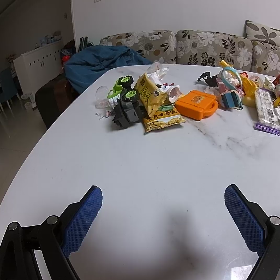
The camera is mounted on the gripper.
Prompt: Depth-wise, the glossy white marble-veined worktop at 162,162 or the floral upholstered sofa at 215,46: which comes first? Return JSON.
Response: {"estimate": "glossy white marble-veined worktop"}

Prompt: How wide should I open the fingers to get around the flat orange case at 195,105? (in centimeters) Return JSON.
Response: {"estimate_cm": 7.4}

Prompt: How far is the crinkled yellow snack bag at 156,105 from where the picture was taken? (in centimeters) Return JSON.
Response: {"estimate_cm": 26.3}

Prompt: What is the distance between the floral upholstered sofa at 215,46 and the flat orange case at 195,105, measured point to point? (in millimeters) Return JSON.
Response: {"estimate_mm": 1375}

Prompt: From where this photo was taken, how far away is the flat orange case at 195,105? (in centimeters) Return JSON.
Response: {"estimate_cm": 28.5}

